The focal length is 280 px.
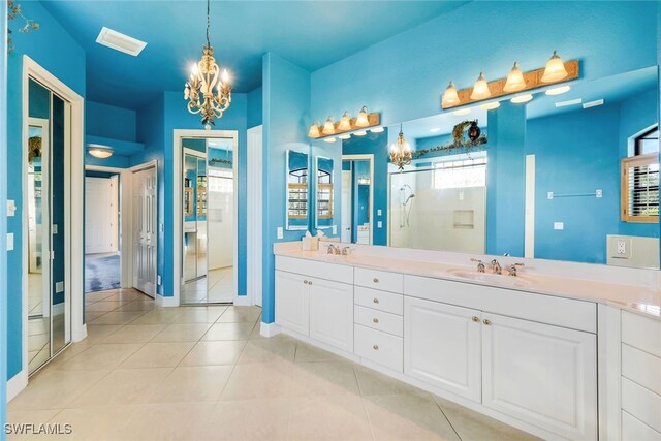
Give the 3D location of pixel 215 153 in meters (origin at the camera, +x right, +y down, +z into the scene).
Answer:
(-2.22, -1.29, 5.48)

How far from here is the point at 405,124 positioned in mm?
2684

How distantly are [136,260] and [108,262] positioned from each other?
342cm

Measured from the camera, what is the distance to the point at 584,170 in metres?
1.86

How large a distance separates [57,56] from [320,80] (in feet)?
8.19

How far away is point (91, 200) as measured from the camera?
8492 mm

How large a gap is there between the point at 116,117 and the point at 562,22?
18.8 feet

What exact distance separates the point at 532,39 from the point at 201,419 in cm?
342

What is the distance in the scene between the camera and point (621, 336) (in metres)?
1.36

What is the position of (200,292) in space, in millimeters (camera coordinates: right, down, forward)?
(-2119, 1182, 4648)

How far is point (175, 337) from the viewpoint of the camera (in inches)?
119

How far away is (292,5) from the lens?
2371mm

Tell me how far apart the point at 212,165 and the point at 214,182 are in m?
0.34

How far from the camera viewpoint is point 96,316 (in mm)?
3611

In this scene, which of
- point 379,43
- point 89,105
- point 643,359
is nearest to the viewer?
point 643,359

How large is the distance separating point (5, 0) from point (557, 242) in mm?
3038

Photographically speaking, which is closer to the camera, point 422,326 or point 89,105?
point 422,326

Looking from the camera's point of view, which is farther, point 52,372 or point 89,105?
point 89,105

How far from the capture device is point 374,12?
2.45m

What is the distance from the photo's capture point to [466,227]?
7.60 feet

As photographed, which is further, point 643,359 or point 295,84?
point 295,84

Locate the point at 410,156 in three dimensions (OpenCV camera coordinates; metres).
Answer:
(0.75, -0.60, 2.65)

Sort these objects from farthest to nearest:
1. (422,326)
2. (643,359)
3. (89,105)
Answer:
(89,105) → (422,326) → (643,359)
